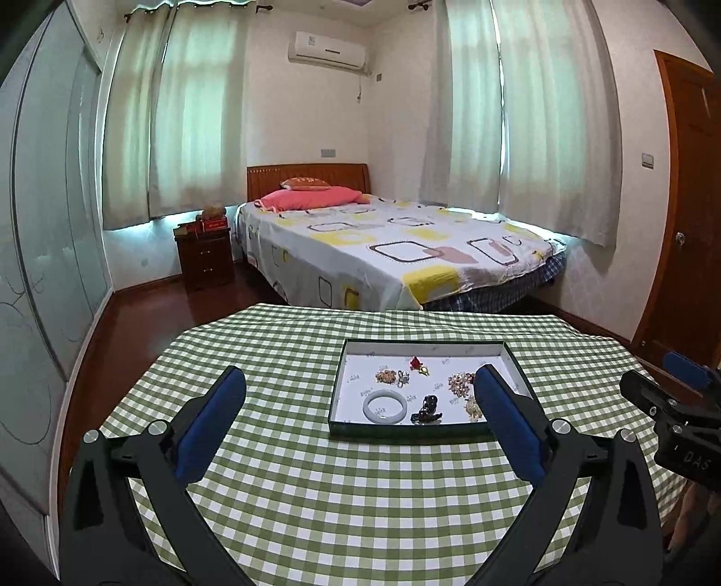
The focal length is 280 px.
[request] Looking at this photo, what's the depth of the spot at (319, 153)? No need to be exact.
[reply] I'd estimate 2.6 m.
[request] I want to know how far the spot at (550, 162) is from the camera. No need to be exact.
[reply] The camera is 1.3 m from the spot at (550, 162).
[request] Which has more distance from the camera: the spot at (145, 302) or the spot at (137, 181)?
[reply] It would be the spot at (145, 302).
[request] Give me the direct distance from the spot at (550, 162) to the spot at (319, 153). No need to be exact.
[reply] It comes to 2.2 m.
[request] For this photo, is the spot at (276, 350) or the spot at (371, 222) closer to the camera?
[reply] That's the spot at (276, 350).
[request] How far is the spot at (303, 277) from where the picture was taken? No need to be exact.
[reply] It's about 1.2 m away.
